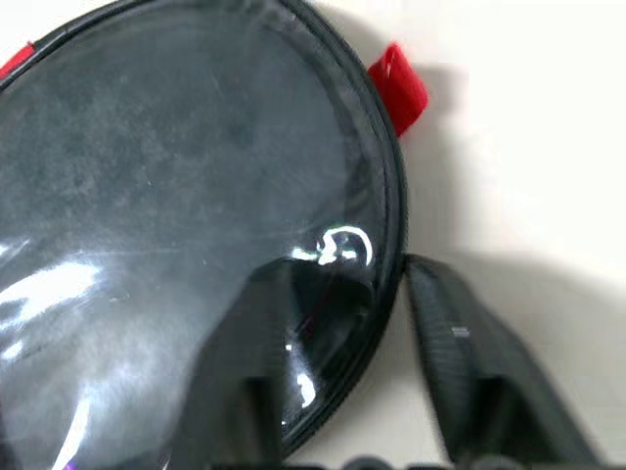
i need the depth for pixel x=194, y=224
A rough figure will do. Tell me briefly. That's 12 cm.
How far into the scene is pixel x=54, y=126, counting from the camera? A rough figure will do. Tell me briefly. It's roughly 14 cm from the lens.
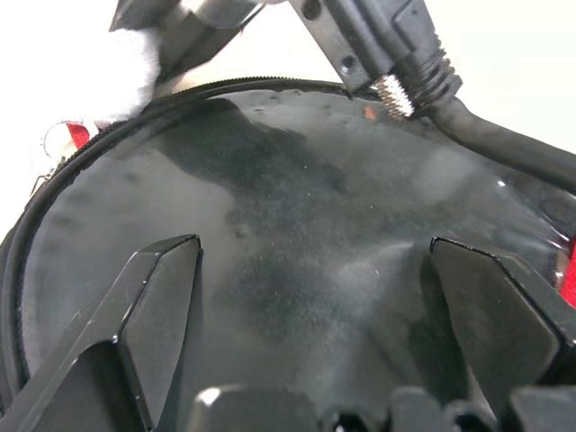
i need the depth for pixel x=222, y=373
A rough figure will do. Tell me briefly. That's 9 cm.
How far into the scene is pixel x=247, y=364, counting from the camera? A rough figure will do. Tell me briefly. It's roughly 9 cm from the lens.
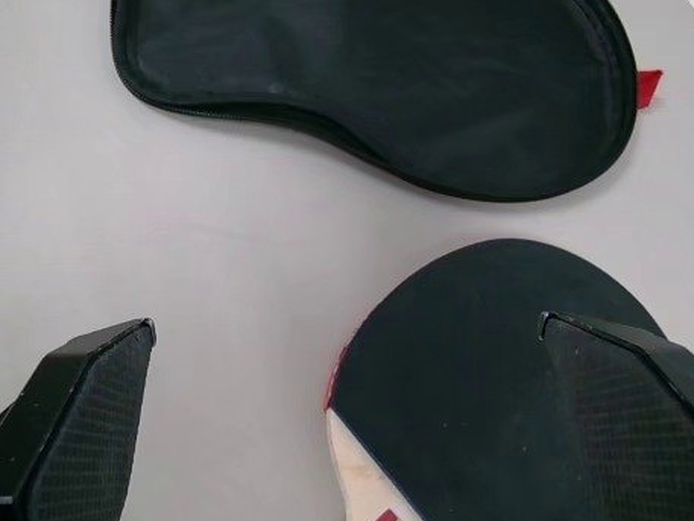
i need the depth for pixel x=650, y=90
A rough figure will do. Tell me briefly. That's 36 cm.
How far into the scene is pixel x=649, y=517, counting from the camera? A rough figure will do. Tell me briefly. It's roughly 8 cm from the lens.
